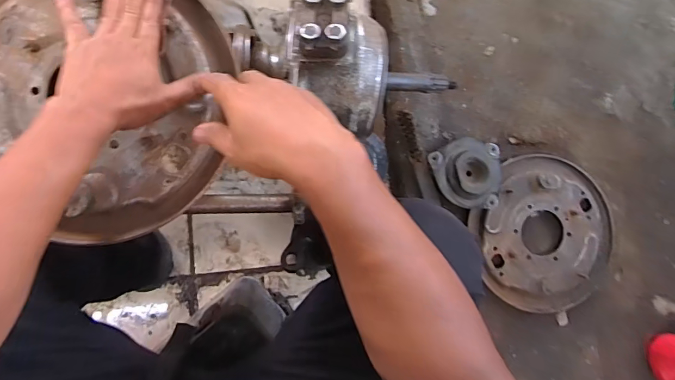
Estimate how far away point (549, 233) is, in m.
0.798
